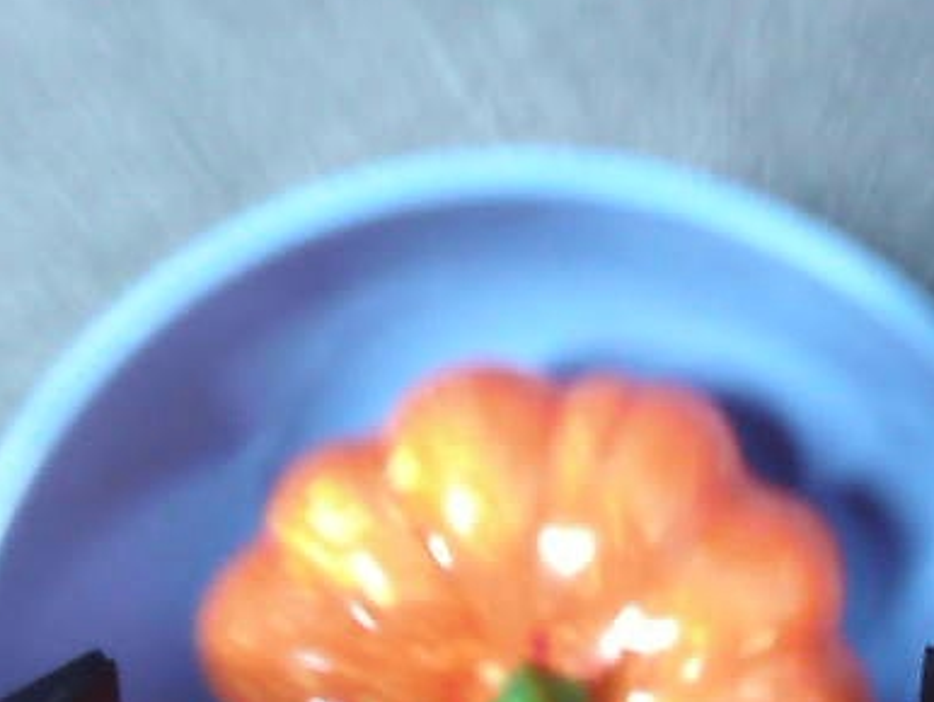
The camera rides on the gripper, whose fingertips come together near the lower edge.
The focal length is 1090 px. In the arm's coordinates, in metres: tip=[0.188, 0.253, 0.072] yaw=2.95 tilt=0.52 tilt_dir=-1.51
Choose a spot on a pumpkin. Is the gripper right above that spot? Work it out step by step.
Pumpkin: pixel (545, 681)
Spot straight below the gripper: (526, 684)
Error right in the picture ≈ 0.003 m
Error up in the picture ≈ 0.001 m
Picture right, in the arm's axes = (cos(yaw), sin(yaw)) = (cos(2.95), sin(2.95)) = (-0.982, 0.190)
Picture up, in the arm's axes = (-sin(yaw), cos(yaw)) = (-0.190, -0.982)
Move = error right × picture right + error up × picture up = 0.003 × (-0.982, 0.190) + 0.001 × (-0.190, -0.982) = (-0.003, 0.000) m
Target = tip + move = (0.188, 0.253) + (-0.003, 0.000) = (0.185, 0.253) m
Length of the move = √((-0.003)² + 0.000²) = 0.003 m
Lined up (within 0.02 m)? 0.003 < 0.02, so yes
